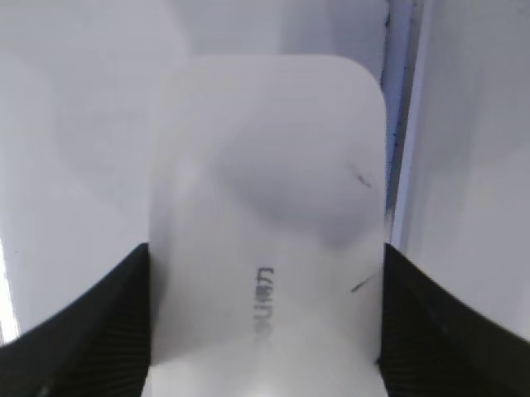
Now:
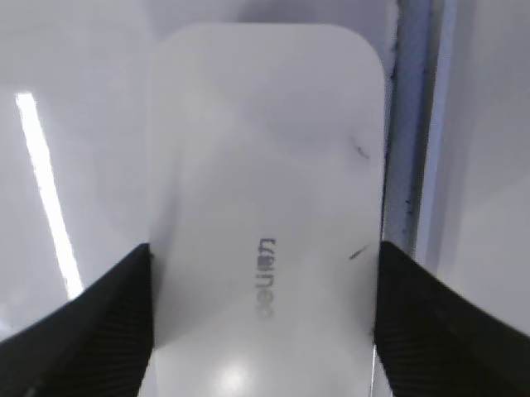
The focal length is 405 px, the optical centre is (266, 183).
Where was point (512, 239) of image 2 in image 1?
[482, 185]
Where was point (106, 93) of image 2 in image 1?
[148, 29]
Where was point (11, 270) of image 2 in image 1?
[26, 202]
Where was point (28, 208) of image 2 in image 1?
[56, 136]
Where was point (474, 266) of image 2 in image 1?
[451, 210]
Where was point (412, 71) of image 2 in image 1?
[412, 30]
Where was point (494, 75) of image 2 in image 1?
[474, 40]
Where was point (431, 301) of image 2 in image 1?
on the gripper
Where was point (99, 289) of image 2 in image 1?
on the gripper
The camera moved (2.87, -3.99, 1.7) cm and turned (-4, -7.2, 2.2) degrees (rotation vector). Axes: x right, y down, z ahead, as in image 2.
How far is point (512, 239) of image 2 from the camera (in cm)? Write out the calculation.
Same point in image 1: (482, 185)
Lens distortion: small
Corrected for the turn = (482, 185) rotated by (4, 7.2, -2.2) degrees = (553, 146)
Shift in y = 146 - 239 = -93 px
Pixels from centre = 146 - 183 = -37 px
Depth = (focal length * move down - pixels from centre * move ahead) / shift = (405 * (-3.99) - (-37) * 1.7) / (-93) = (-1615.95 - (-62.9)) / (-93) = -1553.05 / (-93) = 16.7 cm
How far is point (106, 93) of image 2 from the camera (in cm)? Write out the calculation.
Same point in image 1: (148, 29)
Lens distortion: small
Corrected for the turn = (148, 29) rotated by (4, 7.2, -2.2) degrees = (193, 5)
Shift in y = 5 - 93 = -88 px
Pixels from centre = 5 - 183 = -178 px
Depth = (focal length * move down - pixels from centre * move ahead) / shift = (405 * (-3.99) - (-178) * 1.7) / (-88) = (-1615.95 - (-302.6)) / (-88) = -1313.35 / (-88) = 14.9 cm
